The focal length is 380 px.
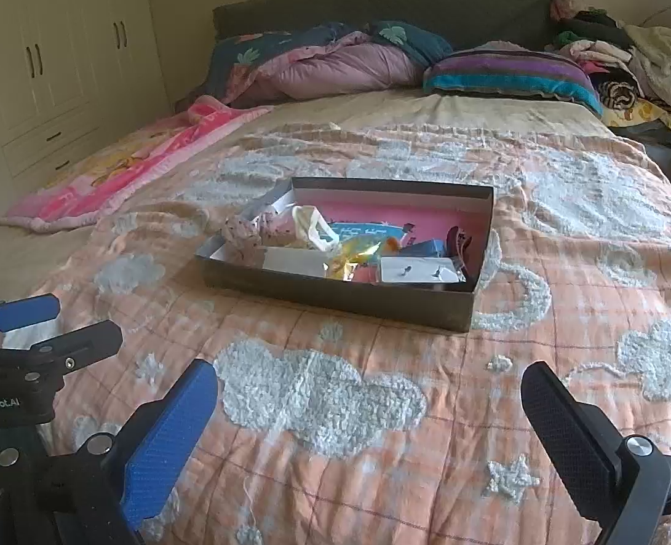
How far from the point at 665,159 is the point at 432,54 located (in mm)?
1104

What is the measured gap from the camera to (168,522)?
0.222 meters

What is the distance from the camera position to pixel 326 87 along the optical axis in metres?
1.344

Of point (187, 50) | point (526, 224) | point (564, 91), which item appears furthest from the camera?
point (187, 50)

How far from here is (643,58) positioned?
1044 mm

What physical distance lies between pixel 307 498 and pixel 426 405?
10.8 centimetres

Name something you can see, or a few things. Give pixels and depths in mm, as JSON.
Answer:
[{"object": "shallow dark box", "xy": [336, 296], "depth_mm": 338}, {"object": "orange cloud-pattern quilt", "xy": [495, 411], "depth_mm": 238}]

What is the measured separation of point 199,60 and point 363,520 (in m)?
3.007

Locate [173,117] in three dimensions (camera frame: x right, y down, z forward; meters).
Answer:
(-0.832, -0.762, 1.661)

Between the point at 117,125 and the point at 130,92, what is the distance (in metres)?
0.285

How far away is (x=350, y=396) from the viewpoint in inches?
10.92

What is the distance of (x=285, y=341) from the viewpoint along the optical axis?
33.0 centimetres

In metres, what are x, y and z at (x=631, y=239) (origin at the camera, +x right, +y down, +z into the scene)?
(0.358, -0.038, 0.355)

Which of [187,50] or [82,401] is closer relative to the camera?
[82,401]

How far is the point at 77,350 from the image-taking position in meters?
0.144

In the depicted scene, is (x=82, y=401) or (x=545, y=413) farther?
(x=82, y=401)

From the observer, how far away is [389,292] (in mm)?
310

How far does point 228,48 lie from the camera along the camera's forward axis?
1.384 meters
